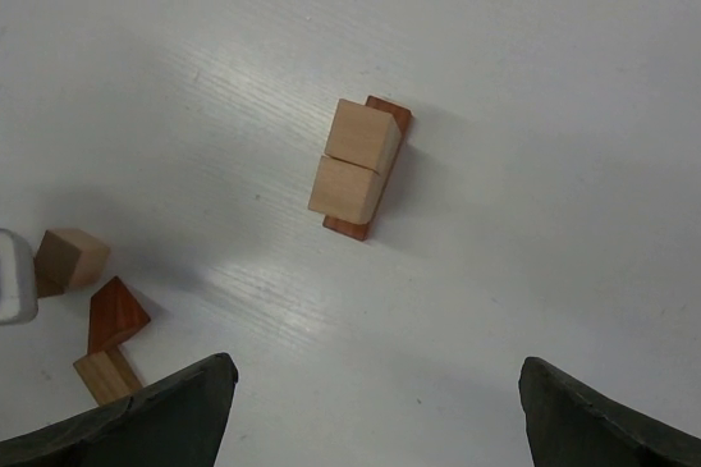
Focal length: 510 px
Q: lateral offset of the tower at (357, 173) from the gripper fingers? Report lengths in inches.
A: Roughly 0.6 in to the left for the tower at (357, 173).
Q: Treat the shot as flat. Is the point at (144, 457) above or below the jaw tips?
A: The point at (144, 457) appears below the jaw tips in the shot.
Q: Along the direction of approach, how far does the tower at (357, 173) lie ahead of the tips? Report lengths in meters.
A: Roughly 0.144 m ahead of the tips.
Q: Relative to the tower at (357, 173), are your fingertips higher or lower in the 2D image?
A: In the 2D image, the fingertips appear lower than the tower at (357, 173).
